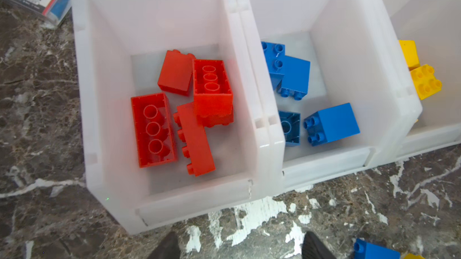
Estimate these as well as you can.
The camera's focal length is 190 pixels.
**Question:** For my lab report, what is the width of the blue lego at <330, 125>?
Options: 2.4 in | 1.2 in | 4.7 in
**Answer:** 1.2 in

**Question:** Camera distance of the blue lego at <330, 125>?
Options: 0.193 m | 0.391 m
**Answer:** 0.193 m

